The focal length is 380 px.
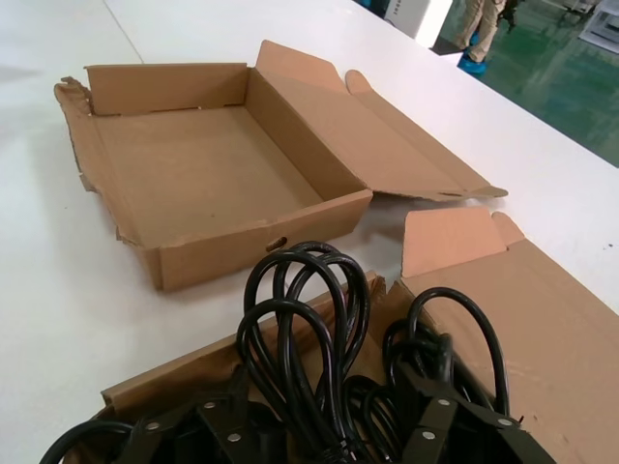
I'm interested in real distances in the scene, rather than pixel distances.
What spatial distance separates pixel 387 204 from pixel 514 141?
1.065 ft

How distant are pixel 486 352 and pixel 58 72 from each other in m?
0.52

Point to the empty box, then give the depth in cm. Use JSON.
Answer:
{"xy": [192, 164], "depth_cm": 37.6}

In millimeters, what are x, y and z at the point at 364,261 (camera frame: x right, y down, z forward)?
(47, 25, 337)

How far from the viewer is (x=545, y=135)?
64.1cm

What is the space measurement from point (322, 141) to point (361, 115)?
0.15 meters

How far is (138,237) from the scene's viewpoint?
11.73 inches

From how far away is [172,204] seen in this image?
334 millimetres

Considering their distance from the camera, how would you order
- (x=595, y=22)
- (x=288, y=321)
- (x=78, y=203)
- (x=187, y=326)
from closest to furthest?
(x=288, y=321) → (x=187, y=326) → (x=78, y=203) → (x=595, y=22)

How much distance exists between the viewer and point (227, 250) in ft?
0.88

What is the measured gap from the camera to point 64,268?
268 mm

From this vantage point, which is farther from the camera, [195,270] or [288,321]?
[195,270]

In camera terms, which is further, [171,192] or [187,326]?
[171,192]

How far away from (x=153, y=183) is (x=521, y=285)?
322 mm

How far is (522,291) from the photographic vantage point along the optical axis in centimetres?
28.1

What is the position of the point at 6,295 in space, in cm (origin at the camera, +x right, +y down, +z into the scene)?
(-19.9, 4.0, 24.5)

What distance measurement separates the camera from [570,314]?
27.4cm

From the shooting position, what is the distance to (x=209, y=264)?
0.27m
